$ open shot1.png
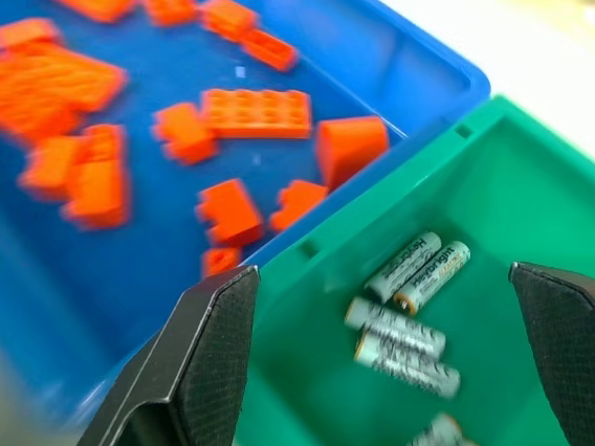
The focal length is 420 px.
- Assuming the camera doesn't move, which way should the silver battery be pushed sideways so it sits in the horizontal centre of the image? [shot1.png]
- Left
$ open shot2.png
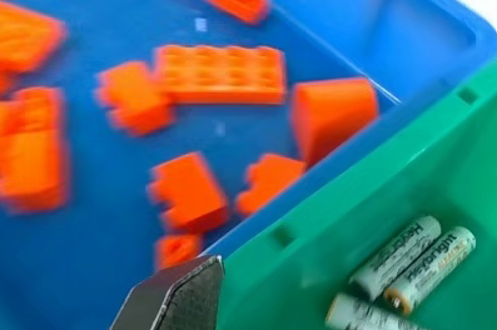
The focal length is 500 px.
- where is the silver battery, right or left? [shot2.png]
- Right
